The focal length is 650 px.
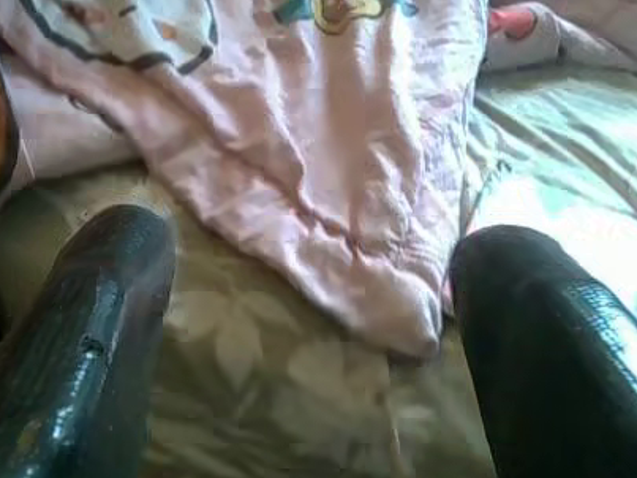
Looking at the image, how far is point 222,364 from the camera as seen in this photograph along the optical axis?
1.330 ft

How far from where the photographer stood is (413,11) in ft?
1.84

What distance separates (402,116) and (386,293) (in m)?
0.14

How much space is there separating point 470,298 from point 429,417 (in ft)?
0.99

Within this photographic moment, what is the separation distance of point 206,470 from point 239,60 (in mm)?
316

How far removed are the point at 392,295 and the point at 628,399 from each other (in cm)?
32.0

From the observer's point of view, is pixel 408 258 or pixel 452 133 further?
pixel 452 133

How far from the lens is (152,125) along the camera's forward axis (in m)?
0.44

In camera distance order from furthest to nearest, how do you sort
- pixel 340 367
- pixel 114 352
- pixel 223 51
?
pixel 223 51 → pixel 340 367 → pixel 114 352

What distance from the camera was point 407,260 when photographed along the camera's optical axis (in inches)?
15.71

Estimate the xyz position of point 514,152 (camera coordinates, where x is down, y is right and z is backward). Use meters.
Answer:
(-0.072, 0.161, -0.544)

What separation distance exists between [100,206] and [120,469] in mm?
388

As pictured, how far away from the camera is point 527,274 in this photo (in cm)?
8.2

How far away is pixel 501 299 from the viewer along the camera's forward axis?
3.41 inches

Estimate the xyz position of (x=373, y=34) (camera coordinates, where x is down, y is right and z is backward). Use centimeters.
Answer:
(-17.0, 4.5, -53.3)

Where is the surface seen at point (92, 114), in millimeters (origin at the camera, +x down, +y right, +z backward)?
(-86, -157, -430)

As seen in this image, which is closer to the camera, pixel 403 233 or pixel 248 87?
pixel 403 233

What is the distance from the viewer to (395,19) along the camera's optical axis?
21.37 inches

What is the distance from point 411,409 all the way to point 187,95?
262 mm

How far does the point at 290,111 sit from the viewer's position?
48.1cm

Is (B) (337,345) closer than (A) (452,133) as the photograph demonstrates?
Yes

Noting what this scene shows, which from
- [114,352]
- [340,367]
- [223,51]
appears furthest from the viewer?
[223,51]

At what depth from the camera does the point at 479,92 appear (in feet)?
1.99
